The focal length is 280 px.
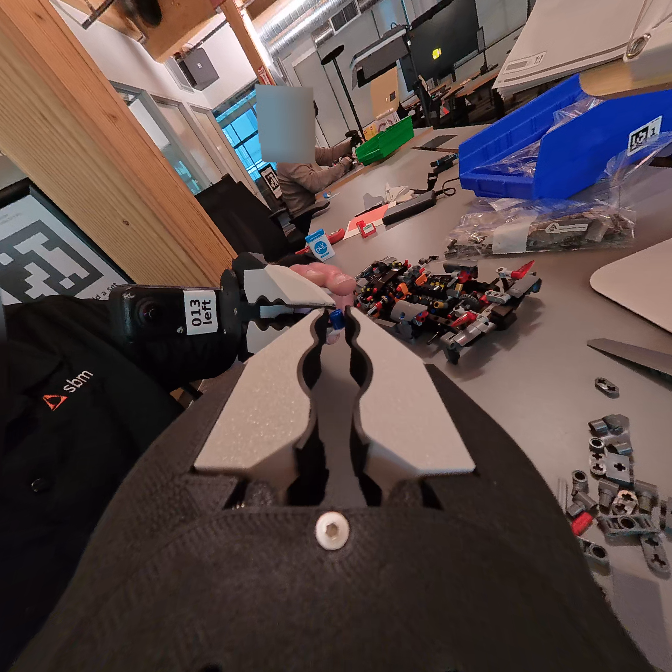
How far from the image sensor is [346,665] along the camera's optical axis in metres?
0.04

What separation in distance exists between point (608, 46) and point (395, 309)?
256mm

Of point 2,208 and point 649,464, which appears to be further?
point 2,208

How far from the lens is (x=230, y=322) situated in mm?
247

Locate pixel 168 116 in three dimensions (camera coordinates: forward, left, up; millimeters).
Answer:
(3816, 2272, 2978)

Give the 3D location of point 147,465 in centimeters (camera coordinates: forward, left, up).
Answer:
(6.4, 4.3, -2.9)

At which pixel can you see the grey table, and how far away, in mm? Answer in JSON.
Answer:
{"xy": [545, 382], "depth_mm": 232}

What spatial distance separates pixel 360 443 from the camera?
0.07 meters

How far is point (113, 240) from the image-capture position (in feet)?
1.95

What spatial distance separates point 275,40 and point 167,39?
2.00 meters

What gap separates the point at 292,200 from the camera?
1883 millimetres

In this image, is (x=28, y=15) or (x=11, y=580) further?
(x=28, y=15)

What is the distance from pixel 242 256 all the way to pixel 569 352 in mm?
283

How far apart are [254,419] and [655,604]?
20.4cm

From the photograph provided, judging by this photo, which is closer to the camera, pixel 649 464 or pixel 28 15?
pixel 649 464

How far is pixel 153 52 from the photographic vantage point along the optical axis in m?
3.82

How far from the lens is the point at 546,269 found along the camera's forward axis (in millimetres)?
326

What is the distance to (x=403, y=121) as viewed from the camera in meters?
1.54

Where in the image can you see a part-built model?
[454, 305]
